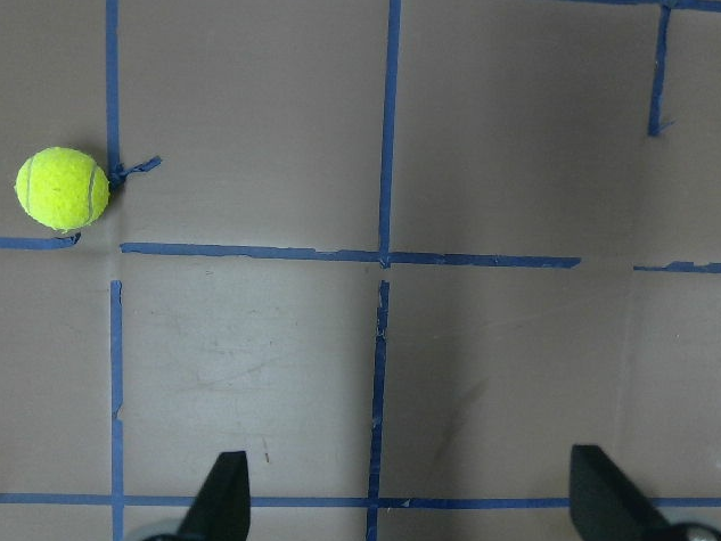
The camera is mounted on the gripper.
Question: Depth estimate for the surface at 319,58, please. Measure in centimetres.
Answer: around 45.9 cm

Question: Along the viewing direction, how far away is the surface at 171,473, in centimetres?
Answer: around 49.7 cm

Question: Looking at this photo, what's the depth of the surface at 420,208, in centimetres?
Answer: around 47.9 cm

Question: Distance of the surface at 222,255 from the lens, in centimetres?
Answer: around 47.5 cm

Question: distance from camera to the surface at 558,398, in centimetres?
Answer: around 50.7 cm

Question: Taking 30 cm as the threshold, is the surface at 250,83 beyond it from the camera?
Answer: yes

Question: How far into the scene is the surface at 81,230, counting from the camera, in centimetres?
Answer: around 46.6 cm

